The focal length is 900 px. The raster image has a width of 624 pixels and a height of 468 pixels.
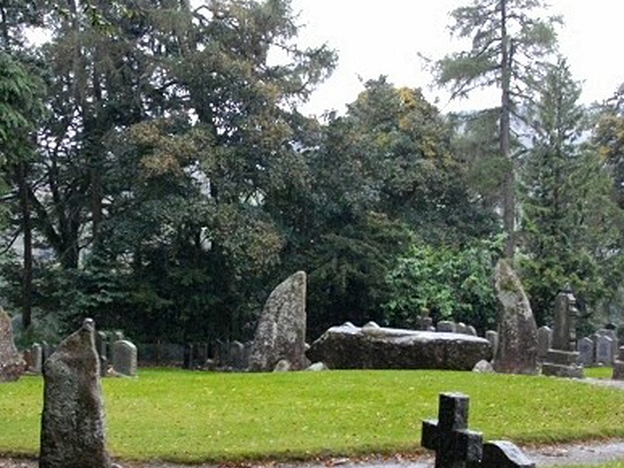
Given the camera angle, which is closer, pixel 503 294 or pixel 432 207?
pixel 503 294

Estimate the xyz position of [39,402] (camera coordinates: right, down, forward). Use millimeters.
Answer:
(-5544, 3441, 18089)

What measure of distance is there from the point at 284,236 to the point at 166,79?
25.8 feet

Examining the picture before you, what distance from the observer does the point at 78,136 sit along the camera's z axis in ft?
118

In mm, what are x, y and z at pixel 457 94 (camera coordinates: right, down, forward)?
(6226, -6066, 39954)

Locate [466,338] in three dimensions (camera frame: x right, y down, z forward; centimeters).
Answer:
(379, 256, 2319)

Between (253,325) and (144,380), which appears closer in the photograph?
(144,380)

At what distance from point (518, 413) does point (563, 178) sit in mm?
19812

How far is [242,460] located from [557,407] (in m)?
6.70

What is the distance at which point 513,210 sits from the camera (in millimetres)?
38596

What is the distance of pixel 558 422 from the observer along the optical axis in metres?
15.6

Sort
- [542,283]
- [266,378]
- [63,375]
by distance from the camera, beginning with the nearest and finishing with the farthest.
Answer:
[63,375]
[266,378]
[542,283]

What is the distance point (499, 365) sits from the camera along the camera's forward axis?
76.0ft

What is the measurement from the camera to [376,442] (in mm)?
13755

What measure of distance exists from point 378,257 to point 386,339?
37.2ft

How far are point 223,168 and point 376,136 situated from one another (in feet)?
26.9

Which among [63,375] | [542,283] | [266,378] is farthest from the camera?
[542,283]

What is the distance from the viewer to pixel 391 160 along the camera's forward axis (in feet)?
122

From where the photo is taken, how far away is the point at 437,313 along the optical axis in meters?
35.3

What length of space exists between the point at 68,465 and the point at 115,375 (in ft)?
43.1

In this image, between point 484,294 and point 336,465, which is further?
point 484,294

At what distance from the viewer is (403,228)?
36062mm

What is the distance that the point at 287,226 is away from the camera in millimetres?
35497
